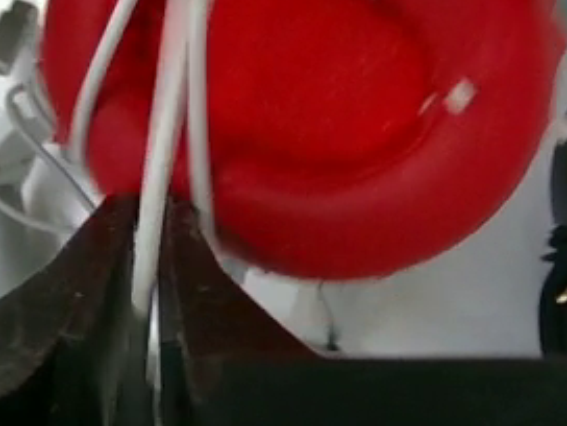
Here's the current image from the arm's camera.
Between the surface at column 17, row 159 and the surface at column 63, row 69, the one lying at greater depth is the surface at column 17, row 159.
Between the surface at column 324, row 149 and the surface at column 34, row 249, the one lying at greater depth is the surface at column 34, row 249.
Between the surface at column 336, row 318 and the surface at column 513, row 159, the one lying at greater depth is the surface at column 336, row 318.
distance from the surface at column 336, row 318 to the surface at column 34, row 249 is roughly 156 millimeters
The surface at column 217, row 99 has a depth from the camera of 145 millimeters.
